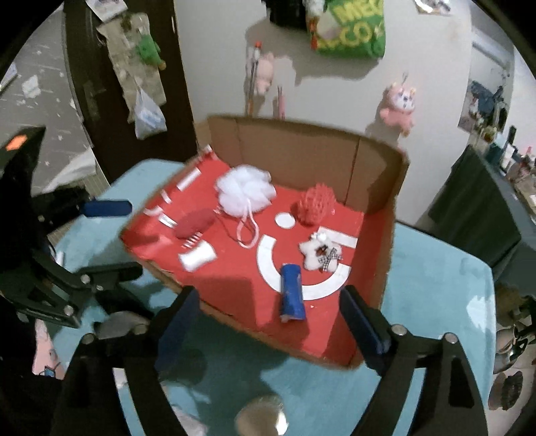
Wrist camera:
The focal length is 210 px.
Q: Calling sorted(objects, key=lambda o: o.y) on pixel coordinates with y pointing down, which is first, the blue roll or the plush toy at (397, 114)?
A: The plush toy
Q: Which arrow key, right or left, moves a cursor on this image from the blue roll toward the plush toy?
A: Right
Q: For the quickest grab of the plush toy, should the gripper parked at the right or left edge of the picture be used?
A: Right
Q: Does the blue roll fall short of being as far from the camera as the plush toy?
A: Yes
